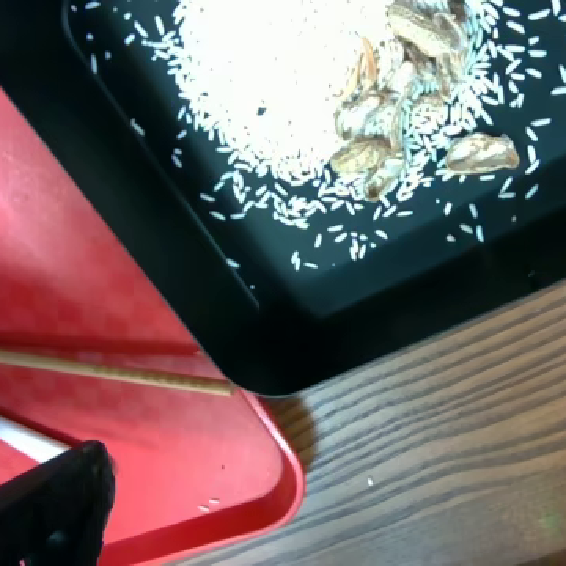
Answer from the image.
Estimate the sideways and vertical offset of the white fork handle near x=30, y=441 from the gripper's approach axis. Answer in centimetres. Move 19 cm left and 13 cm down.
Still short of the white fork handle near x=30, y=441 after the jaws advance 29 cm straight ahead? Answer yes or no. No.
